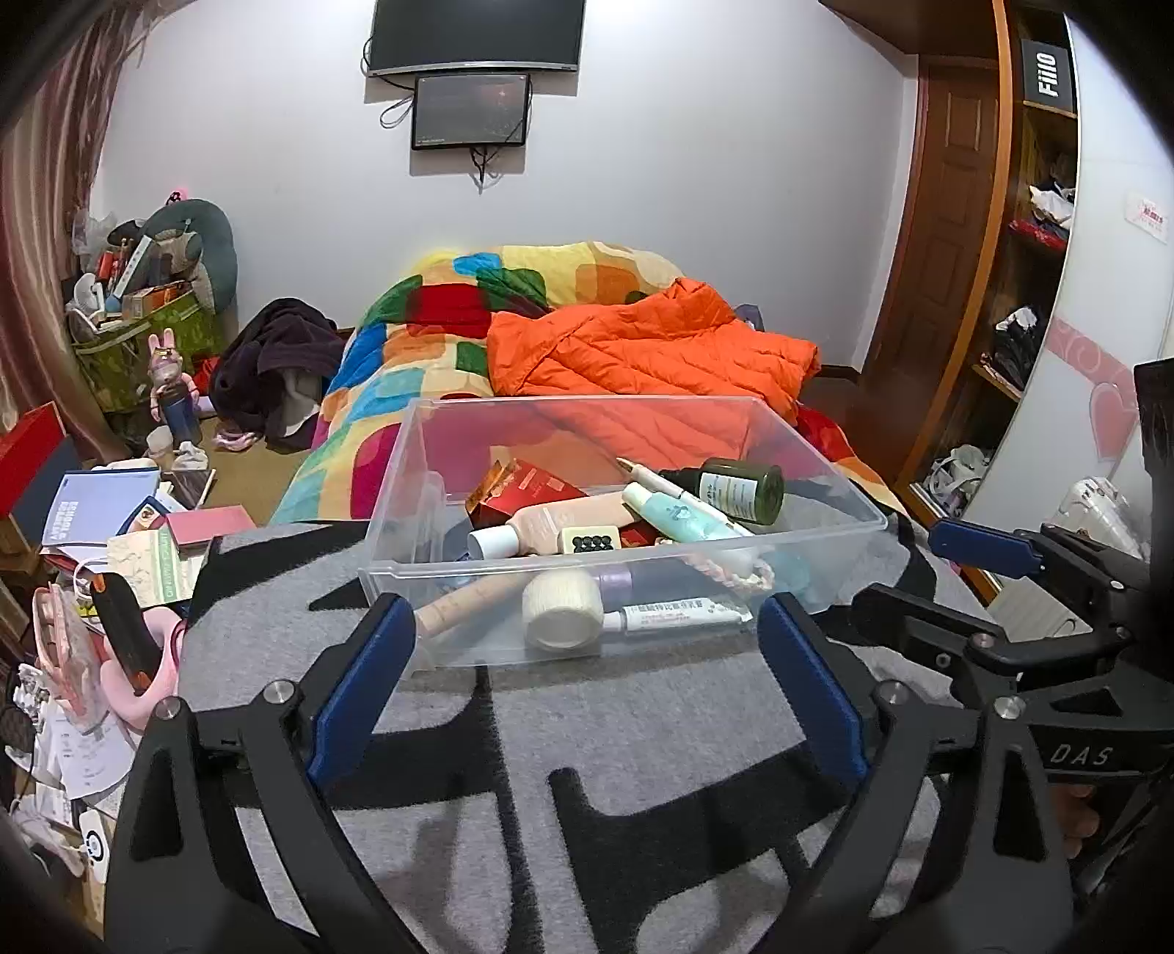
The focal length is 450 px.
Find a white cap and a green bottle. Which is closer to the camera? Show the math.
White cap: at (495, 541), depth ≈ 23.6 cm
Green bottle: at (748, 492), depth ≈ 27.3 cm
Comparison: 23.6 < 27.3
Closer: white cap
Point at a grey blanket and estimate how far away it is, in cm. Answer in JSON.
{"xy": [633, 803], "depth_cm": 14.8}
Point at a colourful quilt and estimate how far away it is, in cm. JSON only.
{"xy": [417, 343], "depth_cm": 70.4}
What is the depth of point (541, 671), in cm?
20.3
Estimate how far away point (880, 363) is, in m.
2.028
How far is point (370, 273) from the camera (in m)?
1.446
